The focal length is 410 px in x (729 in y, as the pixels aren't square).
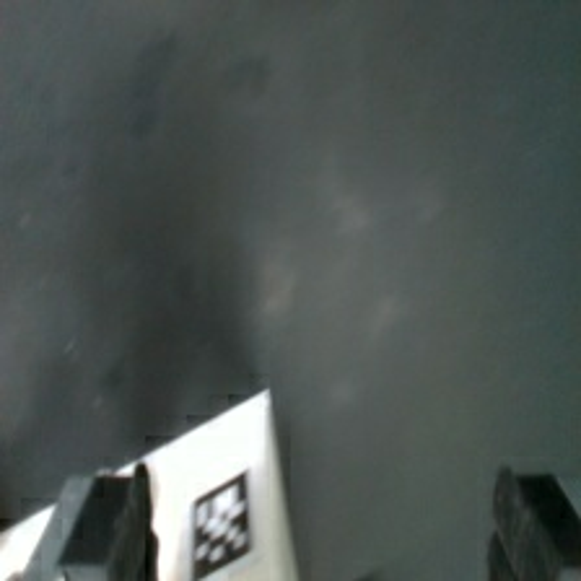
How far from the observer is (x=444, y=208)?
0.512ft

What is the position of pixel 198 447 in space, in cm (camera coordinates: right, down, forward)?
(-3.6, 3.4, 15.5)

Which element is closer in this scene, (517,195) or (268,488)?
(268,488)

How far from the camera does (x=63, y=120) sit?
0.399ft

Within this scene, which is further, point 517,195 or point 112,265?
point 517,195

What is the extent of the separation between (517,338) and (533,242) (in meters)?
0.027

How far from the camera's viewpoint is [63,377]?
144 millimetres

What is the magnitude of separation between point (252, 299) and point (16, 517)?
0.332 ft

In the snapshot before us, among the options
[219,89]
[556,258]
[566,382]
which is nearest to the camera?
[219,89]

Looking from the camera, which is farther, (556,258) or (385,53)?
(556,258)

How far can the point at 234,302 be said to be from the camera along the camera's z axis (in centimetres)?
14.9

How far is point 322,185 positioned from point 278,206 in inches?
0.63

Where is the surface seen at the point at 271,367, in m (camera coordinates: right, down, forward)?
(-0.009, 0.018, 0.160)

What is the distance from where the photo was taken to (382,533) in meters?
0.199

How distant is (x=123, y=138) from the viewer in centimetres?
12.6

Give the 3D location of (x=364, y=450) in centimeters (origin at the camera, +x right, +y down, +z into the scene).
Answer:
(3.1, 4.1, 18.2)

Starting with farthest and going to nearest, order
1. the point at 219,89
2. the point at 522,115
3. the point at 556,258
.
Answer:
the point at 556,258 > the point at 522,115 > the point at 219,89

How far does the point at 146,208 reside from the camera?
0.438 ft

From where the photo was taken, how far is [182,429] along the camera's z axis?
15.9 centimetres

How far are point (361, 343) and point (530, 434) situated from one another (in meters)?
0.099

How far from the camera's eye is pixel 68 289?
0.136 meters

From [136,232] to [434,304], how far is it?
115 mm

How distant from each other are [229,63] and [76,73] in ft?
0.144
